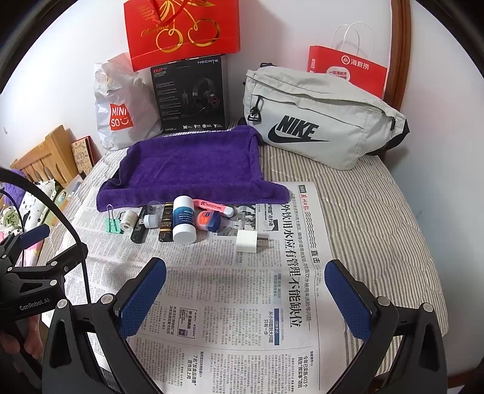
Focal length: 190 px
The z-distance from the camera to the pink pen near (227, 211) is 31 cm.
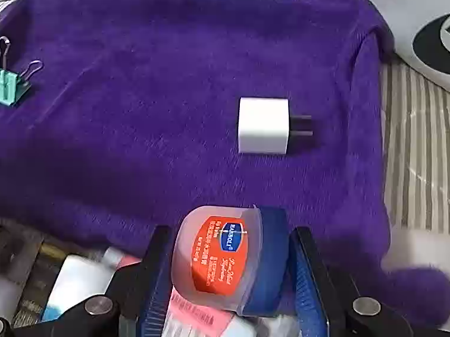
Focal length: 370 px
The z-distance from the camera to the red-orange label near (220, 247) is 11 cm.
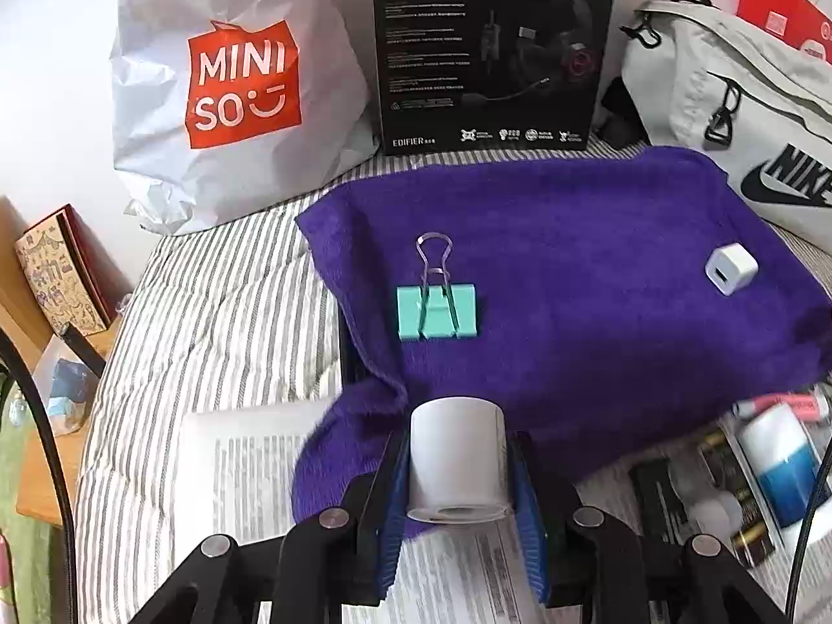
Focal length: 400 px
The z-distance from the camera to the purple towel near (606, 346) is 21 cm.
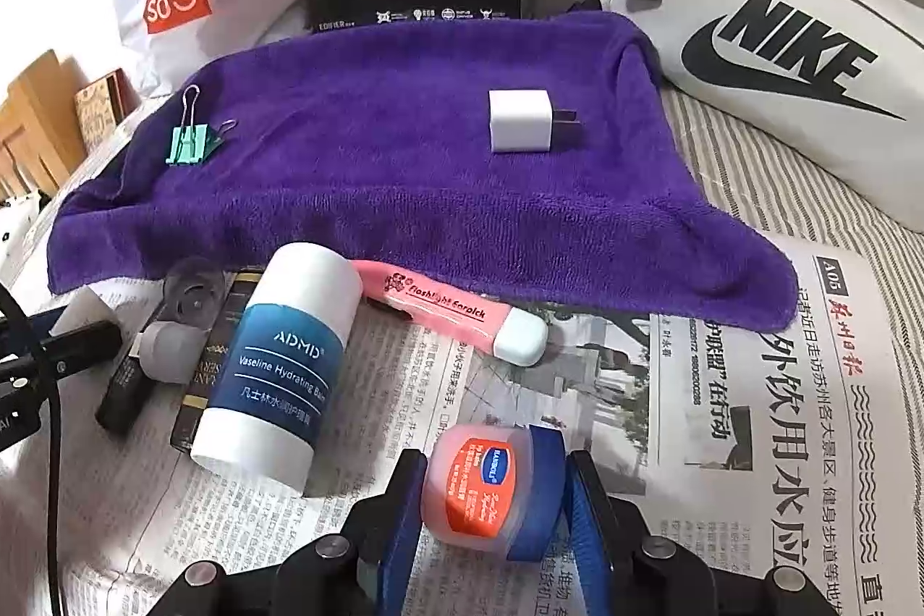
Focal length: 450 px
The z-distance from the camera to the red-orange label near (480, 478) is 10 cm.
